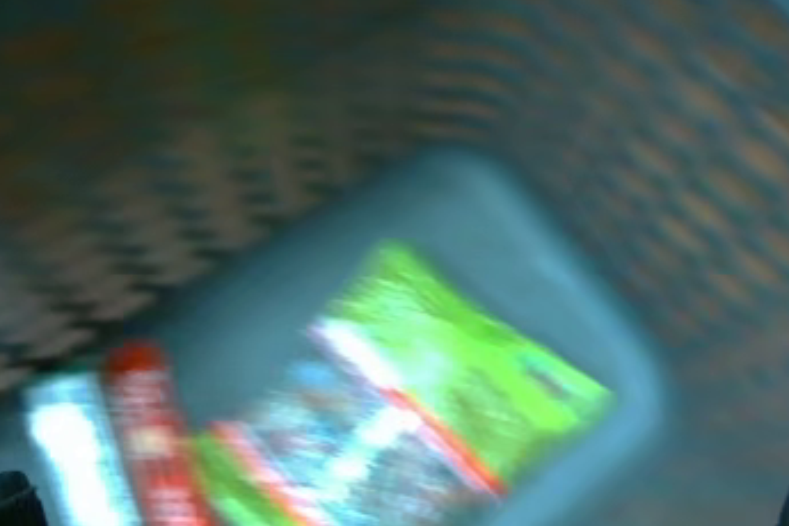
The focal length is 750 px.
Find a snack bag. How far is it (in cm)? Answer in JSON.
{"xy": [424, 403], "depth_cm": 40.1}
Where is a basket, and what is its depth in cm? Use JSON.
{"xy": [33, 101], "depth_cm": 26.1}
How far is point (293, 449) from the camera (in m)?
0.388
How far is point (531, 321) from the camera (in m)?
0.425
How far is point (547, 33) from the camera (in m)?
0.354
